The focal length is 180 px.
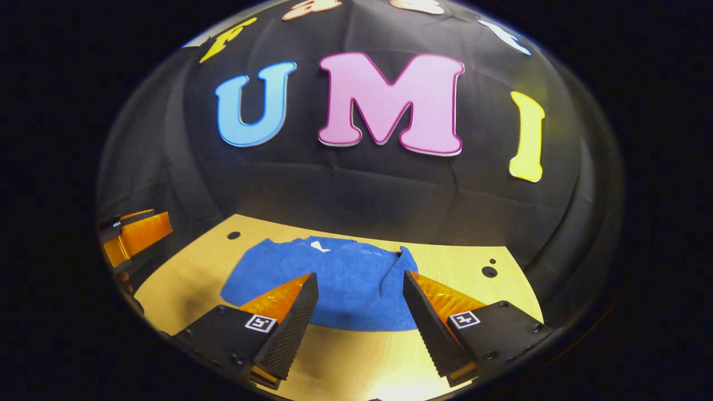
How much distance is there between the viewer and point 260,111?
0.392 meters

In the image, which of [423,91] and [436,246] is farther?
[436,246]

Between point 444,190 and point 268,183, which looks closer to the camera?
point 444,190

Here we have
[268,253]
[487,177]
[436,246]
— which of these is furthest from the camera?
[436,246]

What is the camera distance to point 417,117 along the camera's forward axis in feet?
1.110

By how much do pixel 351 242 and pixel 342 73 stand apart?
1.692ft

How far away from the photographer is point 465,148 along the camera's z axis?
1.152 ft

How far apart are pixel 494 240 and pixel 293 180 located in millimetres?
711

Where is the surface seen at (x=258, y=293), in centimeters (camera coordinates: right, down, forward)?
(-22.4, 22.6, 31.2)

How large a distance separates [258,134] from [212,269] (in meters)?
0.467

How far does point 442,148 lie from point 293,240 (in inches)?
20.24

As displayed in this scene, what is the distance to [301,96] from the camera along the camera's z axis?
0.361m

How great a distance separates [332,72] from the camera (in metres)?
0.311

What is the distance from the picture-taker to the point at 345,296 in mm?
333

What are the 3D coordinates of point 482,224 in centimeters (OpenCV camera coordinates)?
(38.8, 6.7, 45.7)

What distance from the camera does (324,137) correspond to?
1.359 feet

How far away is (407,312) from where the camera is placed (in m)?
0.285

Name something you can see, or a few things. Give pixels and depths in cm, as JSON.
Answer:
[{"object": "blue garment", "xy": [340, 284], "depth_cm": 36.8}, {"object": "small white tag", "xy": [318, 245], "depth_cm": 50.2}, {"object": "yellow worktop", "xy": [457, 261], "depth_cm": 44.5}]
